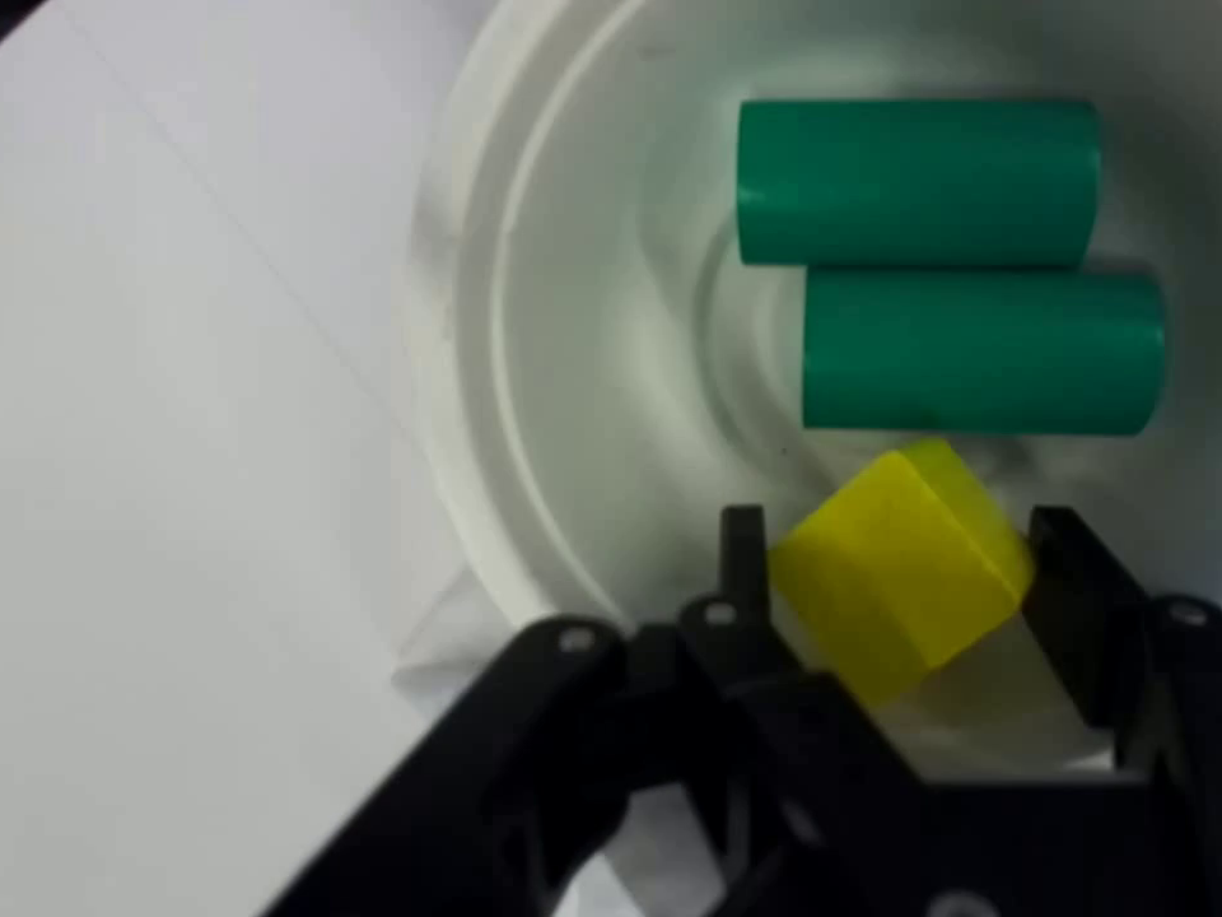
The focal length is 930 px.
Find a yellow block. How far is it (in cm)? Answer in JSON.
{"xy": [908, 572], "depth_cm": 14.9}
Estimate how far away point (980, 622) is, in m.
0.146
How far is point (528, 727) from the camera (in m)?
0.100
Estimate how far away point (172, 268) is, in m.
0.203
